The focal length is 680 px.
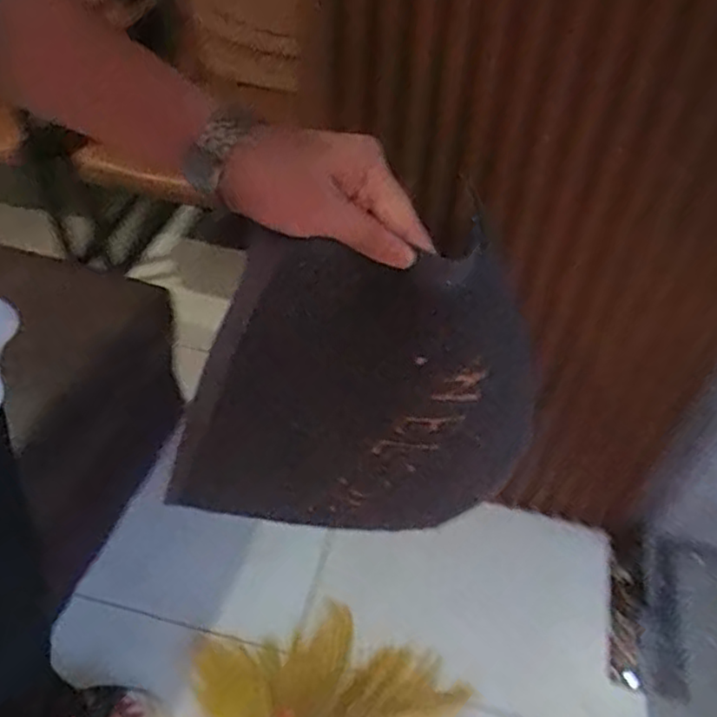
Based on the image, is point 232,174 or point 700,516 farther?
point 700,516

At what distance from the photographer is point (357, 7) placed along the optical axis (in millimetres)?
354

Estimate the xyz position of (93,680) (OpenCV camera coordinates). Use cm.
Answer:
(-41.2, 50.1, 105.2)

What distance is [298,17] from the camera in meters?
0.387

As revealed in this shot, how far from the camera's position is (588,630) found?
117.7 cm

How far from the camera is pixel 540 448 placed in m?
1.264

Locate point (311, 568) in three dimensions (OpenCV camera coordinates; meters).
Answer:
(-0.086, 0.380, 1.226)

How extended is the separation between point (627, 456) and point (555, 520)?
19.6 cm

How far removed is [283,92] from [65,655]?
0.989 meters

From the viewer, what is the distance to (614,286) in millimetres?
935

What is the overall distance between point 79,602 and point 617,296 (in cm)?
97.6

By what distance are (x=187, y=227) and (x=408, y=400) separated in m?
1.410

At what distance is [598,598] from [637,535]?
13.6cm

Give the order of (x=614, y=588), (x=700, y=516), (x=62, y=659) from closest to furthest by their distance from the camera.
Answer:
1. (x=62, y=659)
2. (x=614, y=588)
3. (x=700, y=516)

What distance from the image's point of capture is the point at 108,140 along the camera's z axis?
41.2cm

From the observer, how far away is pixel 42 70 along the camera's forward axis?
1.335ft

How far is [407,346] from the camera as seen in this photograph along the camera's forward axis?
0.439m

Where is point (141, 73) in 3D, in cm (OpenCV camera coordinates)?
(-12.6, -16.6, 39.3)

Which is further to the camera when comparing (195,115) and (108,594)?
(108,594)

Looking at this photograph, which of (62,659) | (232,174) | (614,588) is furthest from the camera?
(614,588)

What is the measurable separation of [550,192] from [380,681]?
79.7 cm

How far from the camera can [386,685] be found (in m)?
1.088

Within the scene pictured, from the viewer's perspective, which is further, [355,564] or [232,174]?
[355,564]
